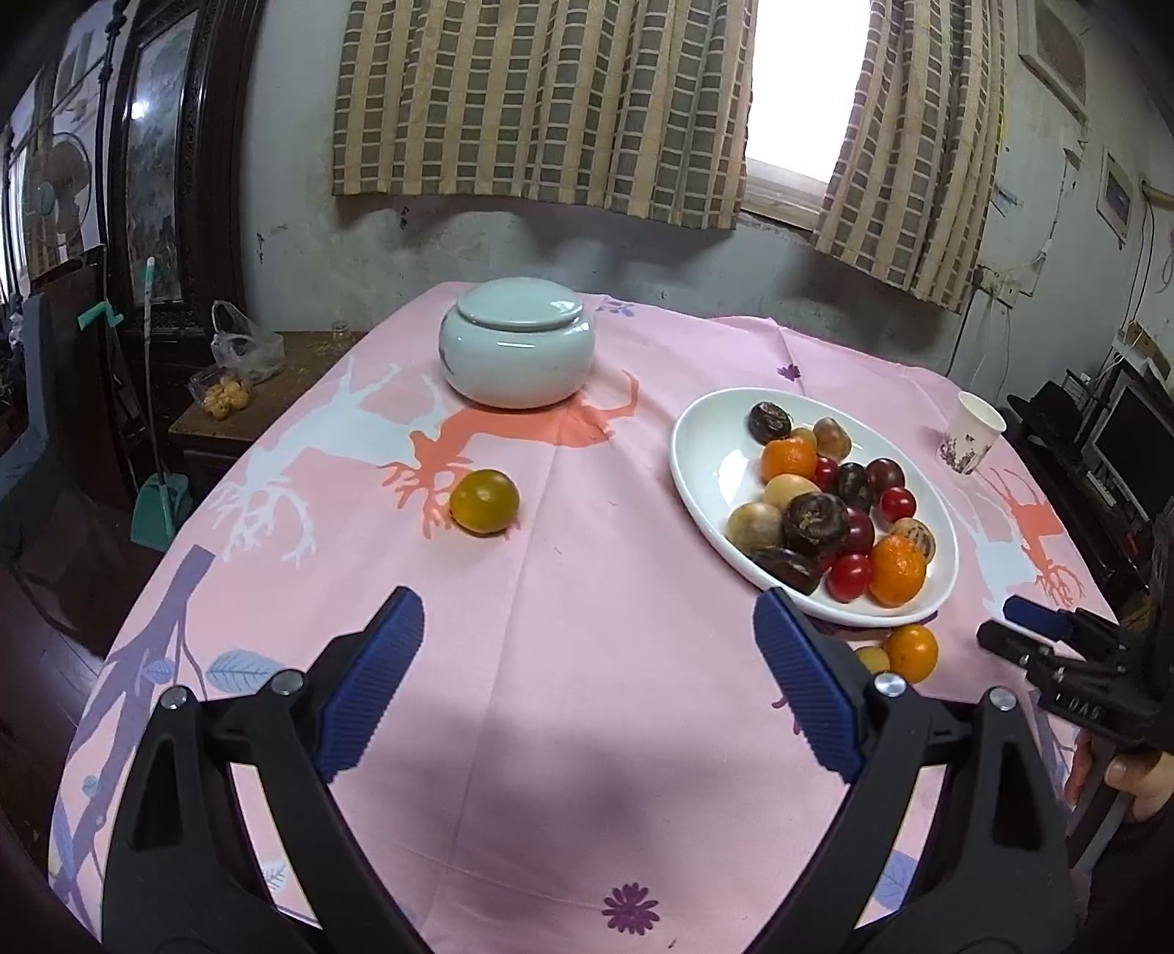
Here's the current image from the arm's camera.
How many mm is the paper cup from the camera along each axis? The axes are x right, y down, z forward; give signed x, y, z.
Answer: (412, -43, 358)
quick one: x, y, z of the white ceramic jar from the camera in mm? axes x right, y down, z forward.
Answer: (-55, -97, 336)
